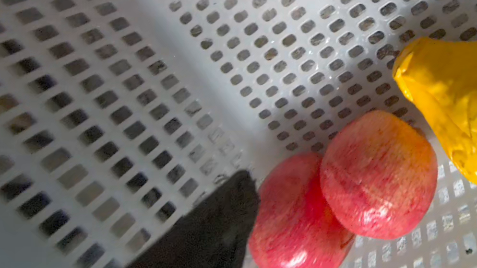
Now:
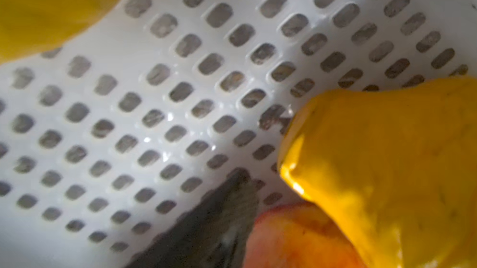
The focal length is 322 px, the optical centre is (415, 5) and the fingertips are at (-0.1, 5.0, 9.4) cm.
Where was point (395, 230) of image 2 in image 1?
[465, 99]
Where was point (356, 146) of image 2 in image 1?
[444, 62]
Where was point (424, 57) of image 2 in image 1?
out of view
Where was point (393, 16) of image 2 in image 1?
out of view
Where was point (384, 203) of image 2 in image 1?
[459, 87]
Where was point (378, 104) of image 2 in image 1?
[457, 45]
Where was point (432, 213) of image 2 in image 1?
out of view
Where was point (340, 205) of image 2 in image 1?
[432, 91]
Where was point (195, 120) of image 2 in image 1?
[340, 45]
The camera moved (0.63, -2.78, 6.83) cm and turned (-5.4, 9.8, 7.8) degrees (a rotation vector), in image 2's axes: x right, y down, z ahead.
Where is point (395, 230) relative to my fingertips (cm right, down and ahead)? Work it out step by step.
Same point in image 1: (465, 99)
Lens distortion: small
Corrected for the turn = (465, 99) rotated by (5.4, -9.8, -7.8) degrees = (419, 62)
Disparity in y = 62 - 230 = -168 px
Pixels from centre = 62 - 5 = 57 px
Depth = (focal length * move down - pixels from centre * move ahead) / disparity = (322 * (-2.78) - 57 * 6.83) / (-168) = (-895.16 - 389.31) / (-168) = -1284.47 / (-168) = 7.6 cm
Right of the camera ~ -0.5 cm
Down from the camera ~ 5.0 cm
From the fingertips = (right, down, depth) - fingertips = (-0.5, 5.0, 7.6) - (-0.1, 5.0, 9.4) = (-0.4, 0.0, -1.8) cm
If I closed now, would that point be between the fingertips? yes
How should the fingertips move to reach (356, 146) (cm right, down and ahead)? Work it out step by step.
Same point in image 1: (444, 62)
Lens distortion: small
Corrected for the turn = (444, 62) rotated by (5.4, -9.8, -7.8) degrees = (394, 30)
Disparity in y = 30 - 146 = -116 px
Pixels from centre = 30 - 5 = 25 px
Depth = (focal length * move down - pixels from centre * move ahead) / disparity = (322 * (-2.78) - 25 * 6.83) / (-116) = (-895.16 - 170.75) / (-116) = -1065.91 / (-116) = 9.2 cm
Right of the camera ~ -1.7 cm
Down from the camera ~ 3.8 cm
From the fingertips = (right, down, depth) - fingertips = (-1.7, 3.8, 9.2) - (-0.1, 5.0, 9.4) = (-1.6, -1.2, -0.2) cm
If I closed now, would that point be between the fingertips? maybe
